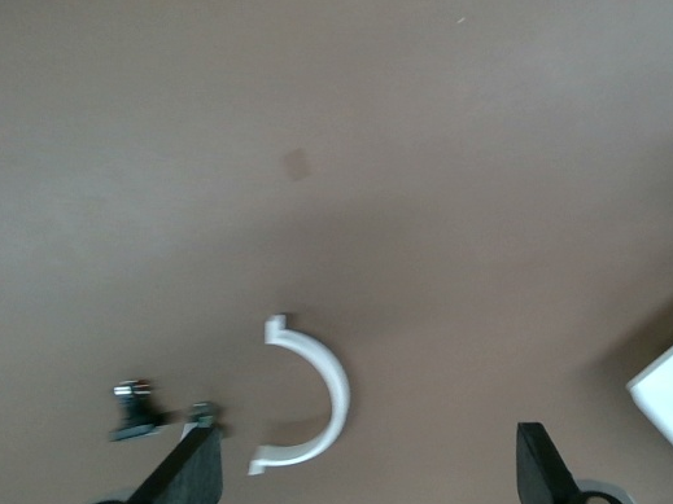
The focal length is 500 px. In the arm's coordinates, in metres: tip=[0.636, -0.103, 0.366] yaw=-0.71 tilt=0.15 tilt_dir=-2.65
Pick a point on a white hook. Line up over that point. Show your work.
White hook: at (300, 343)
Spot straight below the gripper: (412, 225)
Error right in the image ≈ -0.125 m
Error up in the image ≈ -0.128 m
Image right, in the arm's axes = (cos(yaw), sin(yaw)) = (cos(-0.71), sin(-0.71)) = (0.758, -0.652)
Image up, in the arm's axes = (-sin(yaw), cos(yaw)) = (0.652, 0.758)
Move = error right × image right + error up × image up = -0.125 × (0.758, -0.652) + (-0.128) × (0.652, 0.758) = (-0.178, -0.016) m
New position = tip + move = (0.636, -0.103) + (-0.178, -0.016) = (0.458, -0.119) m
Length of the move = √((-0.178)² + (-0.016)²) = 0.179 m
Lined up before moving (within 0.02 m)? 0.179 ≥ 0.02, so no
